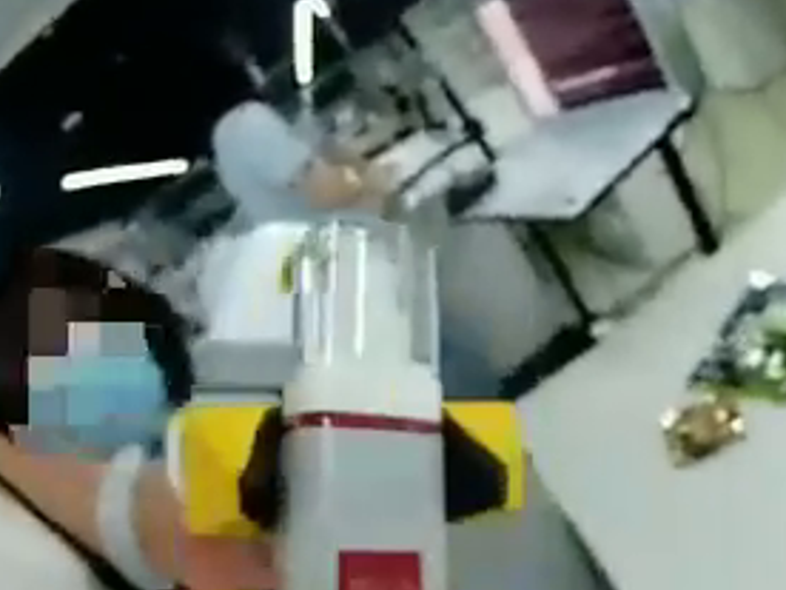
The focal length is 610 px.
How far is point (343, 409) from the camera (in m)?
0.10
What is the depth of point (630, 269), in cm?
206.4
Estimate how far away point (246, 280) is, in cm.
21.5
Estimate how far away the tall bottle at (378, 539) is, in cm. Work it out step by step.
Real size: about 2.8 cm
Endpoints: (279, 538), (444, 541)
Size in pixels = sqrt((444 - 279)^2 + (541 - 538)^2) = 165 px
Distance from the camera = focal length * real size / size in pixels = 610 * 2.8 / 165 = 10.4 cm
